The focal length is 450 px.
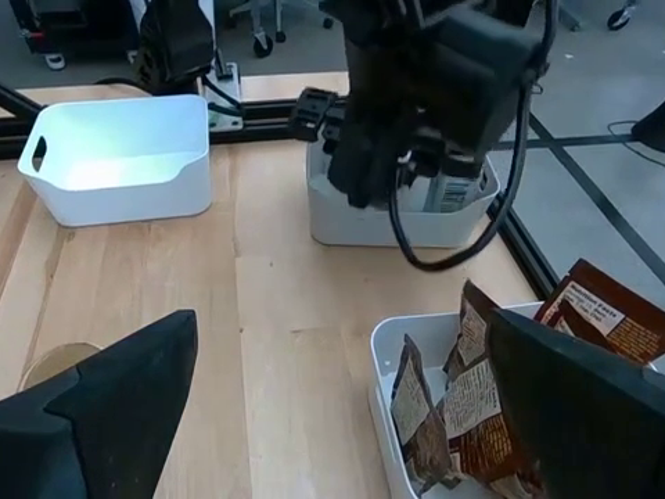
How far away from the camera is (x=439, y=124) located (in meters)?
0.312

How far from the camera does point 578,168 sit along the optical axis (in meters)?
2.066

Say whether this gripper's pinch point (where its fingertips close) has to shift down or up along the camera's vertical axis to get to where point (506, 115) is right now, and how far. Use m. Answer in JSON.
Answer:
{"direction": "up", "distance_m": 0.107}

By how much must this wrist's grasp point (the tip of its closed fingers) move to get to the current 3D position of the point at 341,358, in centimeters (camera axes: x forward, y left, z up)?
(29.7, -0.5, -7.9)

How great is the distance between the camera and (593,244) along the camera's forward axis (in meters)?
1.739

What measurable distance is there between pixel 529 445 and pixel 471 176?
0.317 metres

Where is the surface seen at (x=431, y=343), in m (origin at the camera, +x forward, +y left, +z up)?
(0.366, -0.079, -0.075)

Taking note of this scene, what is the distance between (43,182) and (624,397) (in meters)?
0.499

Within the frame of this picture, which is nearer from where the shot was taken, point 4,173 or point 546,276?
point 546,276

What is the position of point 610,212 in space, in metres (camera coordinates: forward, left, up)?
(1.869, -1.107, 0.147)

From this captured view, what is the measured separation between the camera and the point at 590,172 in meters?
2.053

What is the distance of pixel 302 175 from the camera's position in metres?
0.579

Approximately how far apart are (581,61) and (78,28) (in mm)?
2982

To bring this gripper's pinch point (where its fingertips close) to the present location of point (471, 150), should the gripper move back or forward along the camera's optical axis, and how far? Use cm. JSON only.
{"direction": "forward", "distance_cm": 19.6}

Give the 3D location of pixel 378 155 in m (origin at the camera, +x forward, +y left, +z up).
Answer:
(0.354, -0.035, 0.073)

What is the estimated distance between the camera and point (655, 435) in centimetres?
6.4

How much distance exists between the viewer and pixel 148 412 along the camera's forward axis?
77 millimetres

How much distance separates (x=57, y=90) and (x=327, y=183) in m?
0.520

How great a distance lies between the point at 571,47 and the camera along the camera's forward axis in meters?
2.968

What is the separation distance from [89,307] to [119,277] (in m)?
0.042

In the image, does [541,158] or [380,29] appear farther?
[541,158]

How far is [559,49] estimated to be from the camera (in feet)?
9.685

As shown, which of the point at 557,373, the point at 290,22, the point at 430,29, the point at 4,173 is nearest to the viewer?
the point at 557,373

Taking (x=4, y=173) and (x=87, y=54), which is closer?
(x=4, y=173)

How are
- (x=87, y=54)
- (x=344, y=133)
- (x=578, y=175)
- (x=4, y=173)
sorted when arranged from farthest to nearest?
(x=87, y=54) → (x=578, y=175) → (x=4, y=173) → (x=344, y=133)

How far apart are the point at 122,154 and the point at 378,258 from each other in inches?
14.07

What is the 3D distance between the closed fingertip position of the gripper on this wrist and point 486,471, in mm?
217
